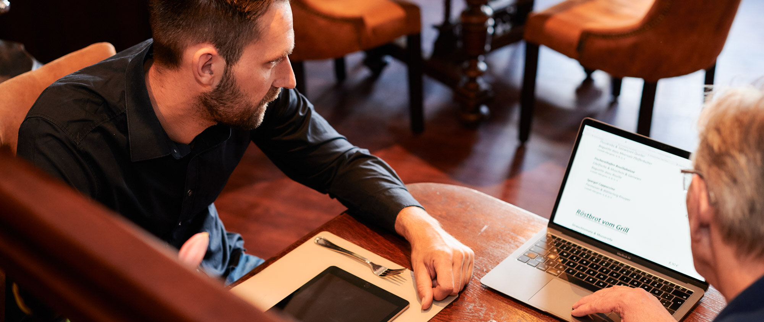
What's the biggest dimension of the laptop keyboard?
0.28 m
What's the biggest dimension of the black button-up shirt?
0.75 m
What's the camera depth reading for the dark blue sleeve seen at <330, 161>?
1.69 m
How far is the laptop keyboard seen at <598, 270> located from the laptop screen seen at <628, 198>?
0.13 m
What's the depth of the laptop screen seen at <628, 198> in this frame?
1.41 m
